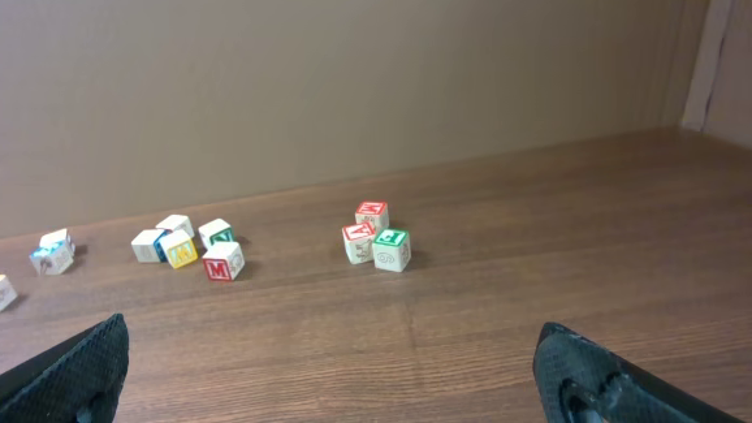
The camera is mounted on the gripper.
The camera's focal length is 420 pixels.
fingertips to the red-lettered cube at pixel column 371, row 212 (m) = 0.385
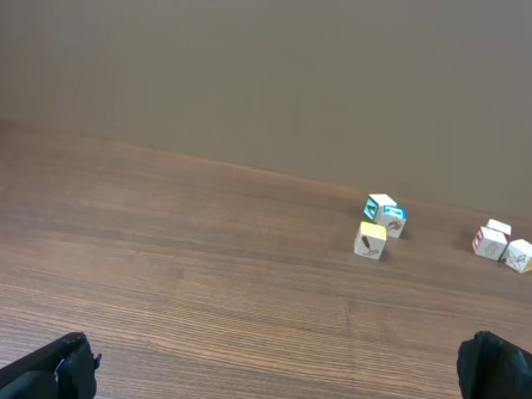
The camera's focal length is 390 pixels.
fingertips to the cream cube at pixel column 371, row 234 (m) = 0.373
